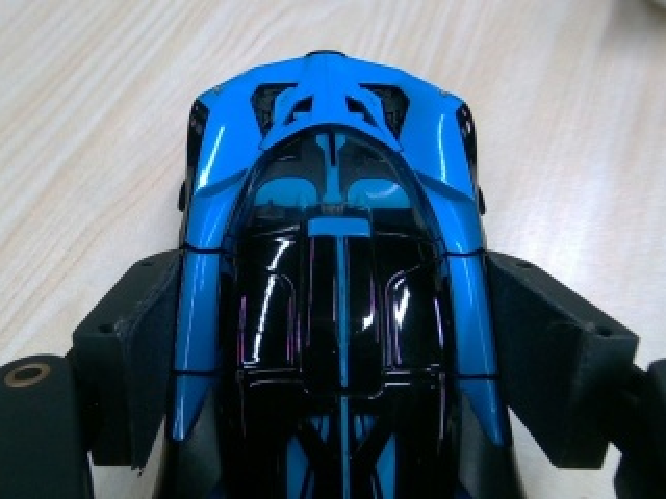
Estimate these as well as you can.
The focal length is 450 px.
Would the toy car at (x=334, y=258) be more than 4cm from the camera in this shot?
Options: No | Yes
Yes
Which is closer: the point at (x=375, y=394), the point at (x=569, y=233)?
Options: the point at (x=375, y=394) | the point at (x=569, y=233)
the point at (x=375, y=394)
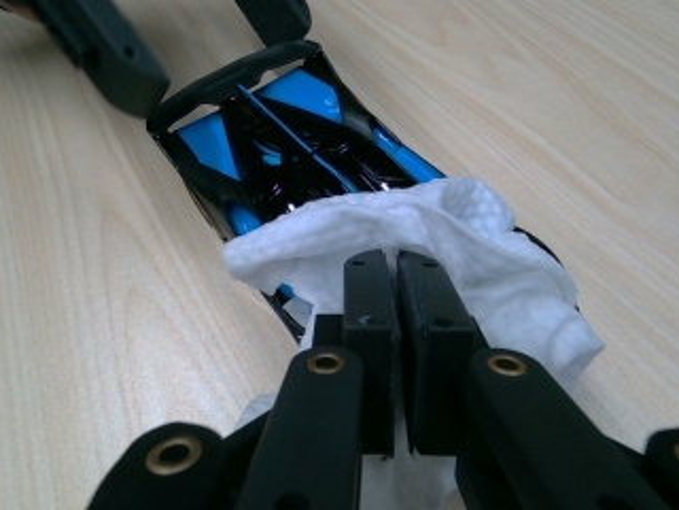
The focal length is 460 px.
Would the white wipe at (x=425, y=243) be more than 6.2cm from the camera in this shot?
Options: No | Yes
Yes
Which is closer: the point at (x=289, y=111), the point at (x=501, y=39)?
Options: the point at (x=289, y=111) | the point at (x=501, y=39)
the point at (x=289, y=111)
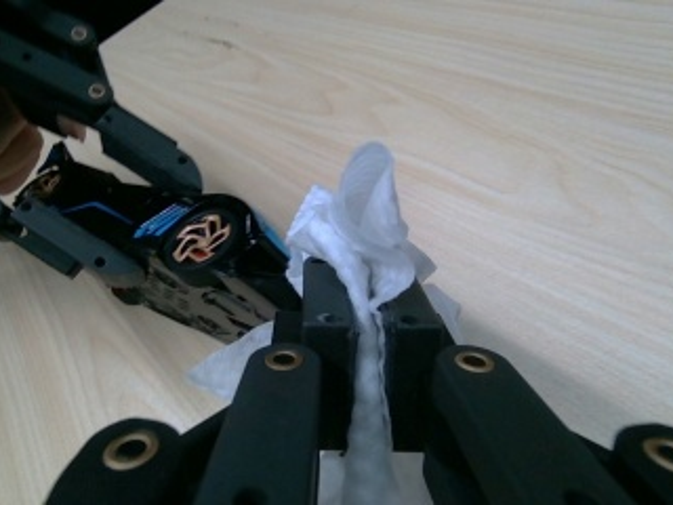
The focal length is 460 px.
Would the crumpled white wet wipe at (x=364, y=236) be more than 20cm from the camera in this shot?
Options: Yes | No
No
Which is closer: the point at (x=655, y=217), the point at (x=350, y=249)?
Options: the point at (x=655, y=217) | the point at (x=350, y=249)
the point at (x=350, y=249)
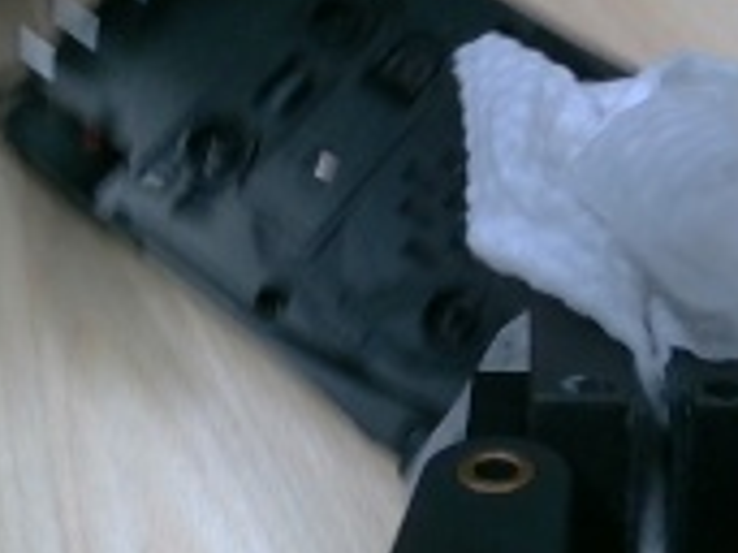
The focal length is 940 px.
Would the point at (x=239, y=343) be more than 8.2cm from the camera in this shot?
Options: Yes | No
Yes
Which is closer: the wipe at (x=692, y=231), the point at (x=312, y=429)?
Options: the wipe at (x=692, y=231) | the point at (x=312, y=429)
the wipe at (x=692, y=231)
